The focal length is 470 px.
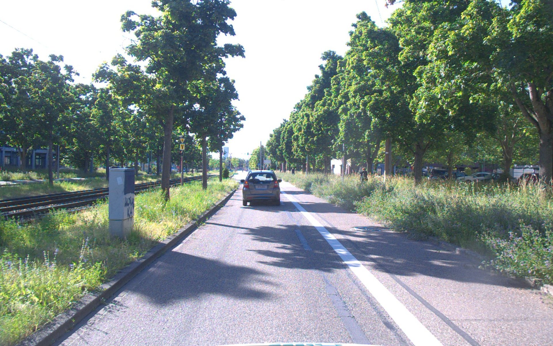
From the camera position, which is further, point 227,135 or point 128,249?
point 227,135

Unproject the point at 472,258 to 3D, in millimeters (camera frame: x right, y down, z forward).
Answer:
(3291, 1439, 7978)

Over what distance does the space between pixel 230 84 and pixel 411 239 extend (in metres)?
16.7

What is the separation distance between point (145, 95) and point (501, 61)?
1030 cm

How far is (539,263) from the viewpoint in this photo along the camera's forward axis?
20.0 feet

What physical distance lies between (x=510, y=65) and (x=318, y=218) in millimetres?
7004

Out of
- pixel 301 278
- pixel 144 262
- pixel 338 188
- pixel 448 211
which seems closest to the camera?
pixel 301 278

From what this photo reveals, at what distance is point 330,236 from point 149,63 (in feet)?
26.4

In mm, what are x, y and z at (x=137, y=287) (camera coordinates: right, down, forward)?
(-1897, 1473, 6137)

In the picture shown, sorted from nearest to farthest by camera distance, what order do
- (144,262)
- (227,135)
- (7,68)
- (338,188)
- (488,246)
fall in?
(144,262), (488,246), (338,188), (227,135), (7,68)

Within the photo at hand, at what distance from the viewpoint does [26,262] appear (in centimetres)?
661

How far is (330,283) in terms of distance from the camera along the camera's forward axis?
6548mm

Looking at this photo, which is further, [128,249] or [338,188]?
[338,188]

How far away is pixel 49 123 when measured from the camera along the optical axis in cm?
3173

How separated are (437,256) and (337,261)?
6.12ft

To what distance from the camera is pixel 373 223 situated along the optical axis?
13650 mm

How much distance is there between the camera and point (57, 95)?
1223 inches

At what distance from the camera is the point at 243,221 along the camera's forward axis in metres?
14.1

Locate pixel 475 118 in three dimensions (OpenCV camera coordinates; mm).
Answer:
(10720, -2720, 25614)

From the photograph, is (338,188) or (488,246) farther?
(338,188)

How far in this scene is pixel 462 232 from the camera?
8.90 meters

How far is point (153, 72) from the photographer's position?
48.5 ft

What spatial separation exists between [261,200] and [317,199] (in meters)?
5.88
